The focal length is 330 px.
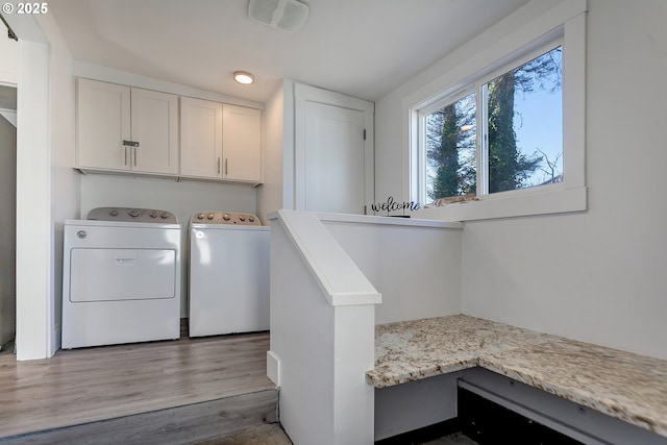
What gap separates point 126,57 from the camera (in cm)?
247

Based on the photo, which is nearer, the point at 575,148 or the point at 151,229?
the point at 575,148

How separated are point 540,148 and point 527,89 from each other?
1.24 ft

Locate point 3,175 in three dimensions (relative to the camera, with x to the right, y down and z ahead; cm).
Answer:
(-233, -33, 233)

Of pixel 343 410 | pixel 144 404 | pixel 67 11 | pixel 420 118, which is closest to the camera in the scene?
pixel 343 410

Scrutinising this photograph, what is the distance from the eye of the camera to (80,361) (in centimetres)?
190

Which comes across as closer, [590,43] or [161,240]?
[590,43]

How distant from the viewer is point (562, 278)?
1.59 meters

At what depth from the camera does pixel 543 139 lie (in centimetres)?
181

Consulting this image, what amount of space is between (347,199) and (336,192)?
14cm

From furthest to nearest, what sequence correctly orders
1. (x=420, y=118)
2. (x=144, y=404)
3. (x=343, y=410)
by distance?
(x=420, y=118) → (x=144, y=404) → (x=343, y=410)

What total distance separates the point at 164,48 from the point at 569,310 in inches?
115

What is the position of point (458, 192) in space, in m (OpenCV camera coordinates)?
(0.89, -0.22, 2.36)

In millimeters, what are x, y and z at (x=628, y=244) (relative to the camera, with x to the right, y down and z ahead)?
(1225, 91, 1366)

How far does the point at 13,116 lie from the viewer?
8.39 ft

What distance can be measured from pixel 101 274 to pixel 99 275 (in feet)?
0.04

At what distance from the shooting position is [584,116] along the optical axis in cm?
154

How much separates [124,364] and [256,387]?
0.88 metres

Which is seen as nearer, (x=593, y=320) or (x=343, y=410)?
(x=343, y=410)

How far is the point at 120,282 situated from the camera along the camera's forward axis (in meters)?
2.26

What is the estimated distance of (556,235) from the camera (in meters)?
1.63

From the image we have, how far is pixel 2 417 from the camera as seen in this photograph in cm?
125

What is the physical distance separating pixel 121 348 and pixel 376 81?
2712mm
